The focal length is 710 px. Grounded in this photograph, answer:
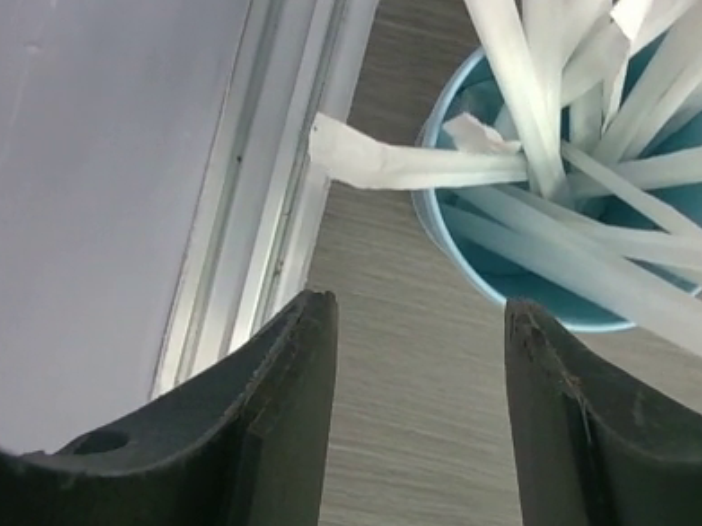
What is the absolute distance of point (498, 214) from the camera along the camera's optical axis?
0.25 m

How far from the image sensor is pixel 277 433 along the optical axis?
0.314ft

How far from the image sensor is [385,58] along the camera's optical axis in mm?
366

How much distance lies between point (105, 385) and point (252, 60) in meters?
0.19

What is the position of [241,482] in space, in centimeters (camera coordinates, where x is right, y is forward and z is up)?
(-1.1, 7.9, -2.3)

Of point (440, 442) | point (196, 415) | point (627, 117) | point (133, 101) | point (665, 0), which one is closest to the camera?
point (196, 415)

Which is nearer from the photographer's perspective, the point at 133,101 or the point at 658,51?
the point at 658,51

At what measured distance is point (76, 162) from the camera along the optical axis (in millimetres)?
254

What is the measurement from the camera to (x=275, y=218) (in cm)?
39.3

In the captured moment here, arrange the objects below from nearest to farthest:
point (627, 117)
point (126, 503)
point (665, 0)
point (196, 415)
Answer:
point (126, 503), point (196, 415), point (665, 0), point (627, 117)

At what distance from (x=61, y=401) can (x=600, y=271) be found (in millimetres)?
224

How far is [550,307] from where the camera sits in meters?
0.23

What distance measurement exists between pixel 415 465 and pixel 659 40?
26.2 centimetres

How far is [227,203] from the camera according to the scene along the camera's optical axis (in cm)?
41.6

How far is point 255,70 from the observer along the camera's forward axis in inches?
16.16

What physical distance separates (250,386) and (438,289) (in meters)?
0.28

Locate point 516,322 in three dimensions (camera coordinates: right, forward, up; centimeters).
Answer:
(3.1, 12.9, -1.1)

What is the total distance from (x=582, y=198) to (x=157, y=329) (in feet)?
0.89

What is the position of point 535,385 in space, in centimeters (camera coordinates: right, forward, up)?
(2.9, 10.7, -1.9)

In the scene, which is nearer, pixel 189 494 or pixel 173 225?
pixel 189 494

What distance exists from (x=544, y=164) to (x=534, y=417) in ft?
0.46

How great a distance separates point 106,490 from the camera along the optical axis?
0.157ft

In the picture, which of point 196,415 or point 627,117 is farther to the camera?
point 627,117
